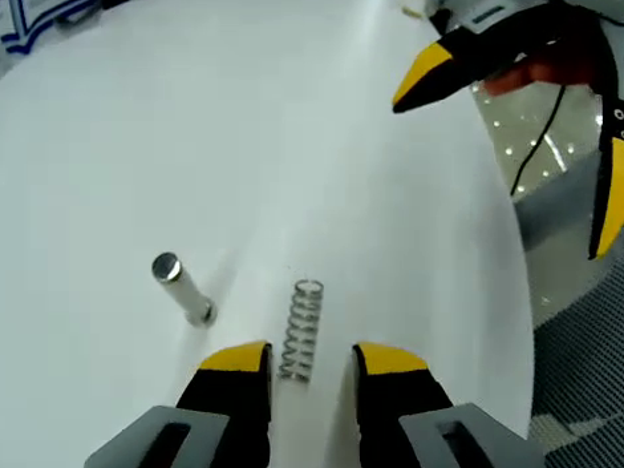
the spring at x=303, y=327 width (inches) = 0.6
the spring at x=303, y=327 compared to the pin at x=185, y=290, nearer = pin
